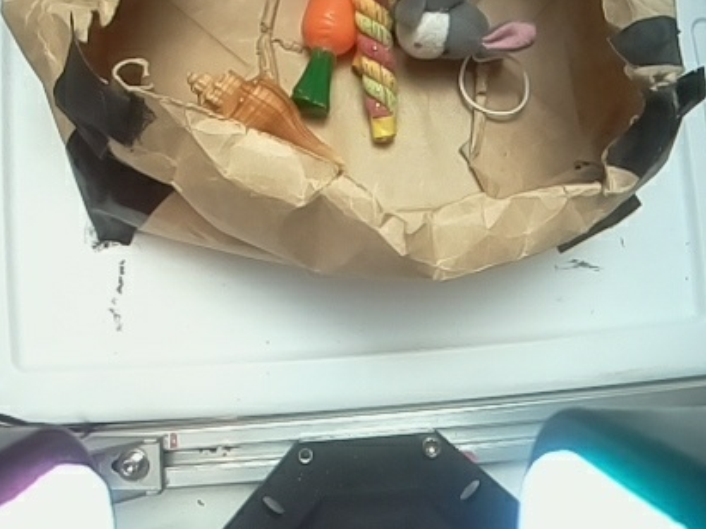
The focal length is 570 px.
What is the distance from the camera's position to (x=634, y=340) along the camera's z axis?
31.3cm

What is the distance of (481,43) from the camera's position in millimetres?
269

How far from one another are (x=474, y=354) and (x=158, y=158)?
0.194m

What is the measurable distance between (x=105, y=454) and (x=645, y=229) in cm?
31.9

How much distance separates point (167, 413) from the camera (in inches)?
11.49

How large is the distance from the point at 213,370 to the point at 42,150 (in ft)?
0.508

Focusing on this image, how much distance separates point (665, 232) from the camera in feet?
1.051

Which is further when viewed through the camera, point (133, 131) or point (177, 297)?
point (177, 297)

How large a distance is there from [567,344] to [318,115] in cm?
17.9

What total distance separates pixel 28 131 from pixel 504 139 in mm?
260

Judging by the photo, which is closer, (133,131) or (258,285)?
(133,131)

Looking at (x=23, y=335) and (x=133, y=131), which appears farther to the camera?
(x=23, y=335)

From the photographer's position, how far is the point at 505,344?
30.8 centimetres

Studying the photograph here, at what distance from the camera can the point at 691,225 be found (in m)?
0.322

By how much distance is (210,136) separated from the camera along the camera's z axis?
0.590 feet

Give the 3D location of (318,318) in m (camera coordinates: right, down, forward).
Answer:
(-0.018, 0.029, 0.300)

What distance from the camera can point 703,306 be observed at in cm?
31.8

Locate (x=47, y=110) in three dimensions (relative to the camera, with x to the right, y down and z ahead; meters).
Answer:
(-0.170, -0.086, 0.298)

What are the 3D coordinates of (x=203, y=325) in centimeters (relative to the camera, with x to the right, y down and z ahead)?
(-7.9, 3.2, 29.6)

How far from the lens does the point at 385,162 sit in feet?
0.993

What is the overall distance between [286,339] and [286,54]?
0.502 ft
